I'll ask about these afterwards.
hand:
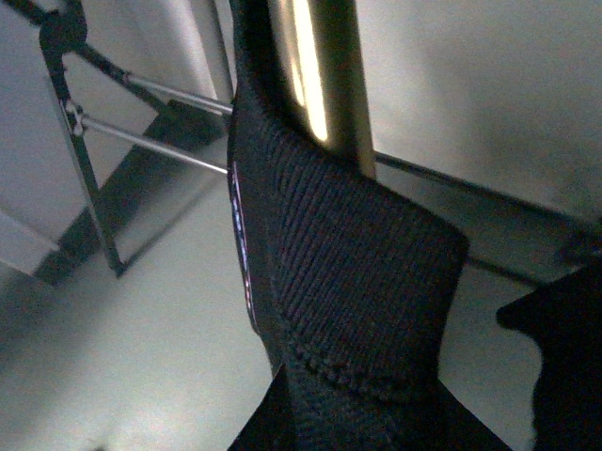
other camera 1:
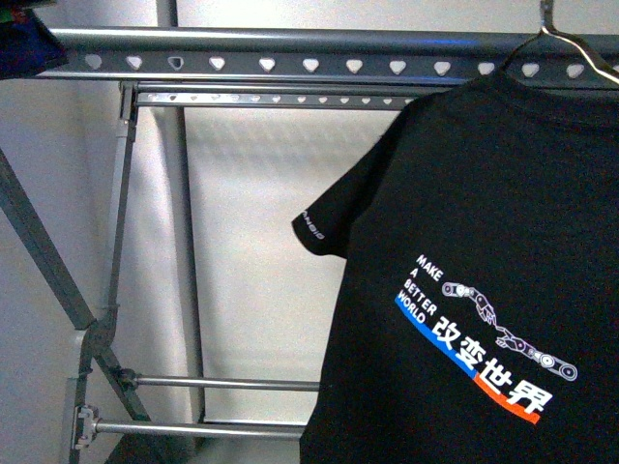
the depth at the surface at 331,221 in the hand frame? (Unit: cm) 6.2
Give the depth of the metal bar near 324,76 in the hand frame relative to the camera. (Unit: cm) 7.5
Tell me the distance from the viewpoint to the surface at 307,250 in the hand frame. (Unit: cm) 6.4
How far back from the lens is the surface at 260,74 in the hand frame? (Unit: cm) 8.0
